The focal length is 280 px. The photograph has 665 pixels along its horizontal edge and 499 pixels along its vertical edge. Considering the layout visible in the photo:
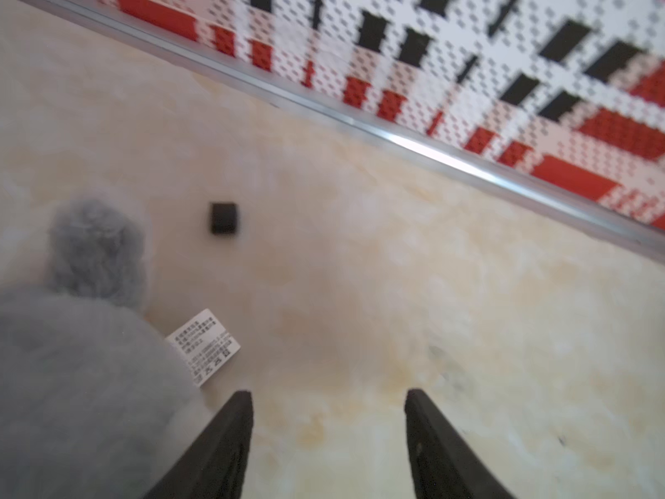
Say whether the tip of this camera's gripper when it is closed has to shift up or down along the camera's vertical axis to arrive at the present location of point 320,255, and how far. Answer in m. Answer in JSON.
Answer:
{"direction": "up", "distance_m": 0.046}

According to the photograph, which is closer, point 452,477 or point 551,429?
point 452,477

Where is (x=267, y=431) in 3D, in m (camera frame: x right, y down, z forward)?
(-0.031, 0.080, 0.132)

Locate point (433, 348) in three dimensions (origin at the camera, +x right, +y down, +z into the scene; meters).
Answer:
(0.057, 0.052, 0.161)

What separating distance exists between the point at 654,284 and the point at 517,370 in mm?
138

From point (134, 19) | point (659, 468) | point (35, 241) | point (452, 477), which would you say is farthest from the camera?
point (134, 19)

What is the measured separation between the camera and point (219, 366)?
0.137 metres

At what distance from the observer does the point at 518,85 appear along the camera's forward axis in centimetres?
20.3

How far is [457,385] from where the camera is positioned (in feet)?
0.513

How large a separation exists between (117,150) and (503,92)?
26.8 centimetres

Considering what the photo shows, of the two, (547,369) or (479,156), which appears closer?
(547,369)

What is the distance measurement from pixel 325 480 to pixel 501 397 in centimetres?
10.4

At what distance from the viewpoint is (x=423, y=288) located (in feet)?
0.568

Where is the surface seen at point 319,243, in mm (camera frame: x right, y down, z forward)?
(-8, -4, 170)

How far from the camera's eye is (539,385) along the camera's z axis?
0.542ft

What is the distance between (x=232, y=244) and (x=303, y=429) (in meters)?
0.097

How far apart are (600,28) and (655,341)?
188 millimetres

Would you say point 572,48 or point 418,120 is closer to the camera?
point 572,48

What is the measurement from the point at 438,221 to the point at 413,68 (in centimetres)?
11.4

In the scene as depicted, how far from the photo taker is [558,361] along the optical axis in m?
0.173

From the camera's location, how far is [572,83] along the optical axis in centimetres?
19.1

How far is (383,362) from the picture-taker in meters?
0.153

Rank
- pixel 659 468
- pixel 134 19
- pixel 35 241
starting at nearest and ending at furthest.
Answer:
1. pixel 35 241
2. pixel 659 468
3. pixel 134 19

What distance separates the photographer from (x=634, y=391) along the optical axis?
17.5 cm

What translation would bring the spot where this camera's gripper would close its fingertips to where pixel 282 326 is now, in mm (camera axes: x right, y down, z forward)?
(-25, -11, 54)

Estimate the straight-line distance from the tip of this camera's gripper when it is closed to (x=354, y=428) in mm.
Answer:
56

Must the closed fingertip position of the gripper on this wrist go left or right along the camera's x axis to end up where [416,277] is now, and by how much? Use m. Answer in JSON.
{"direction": "right", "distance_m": 0.054}
